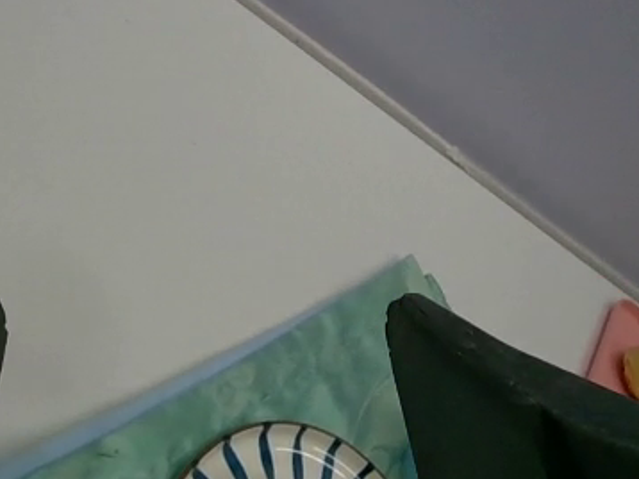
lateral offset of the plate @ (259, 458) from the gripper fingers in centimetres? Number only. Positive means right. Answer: +2.8
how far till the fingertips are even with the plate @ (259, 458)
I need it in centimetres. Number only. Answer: 7.1
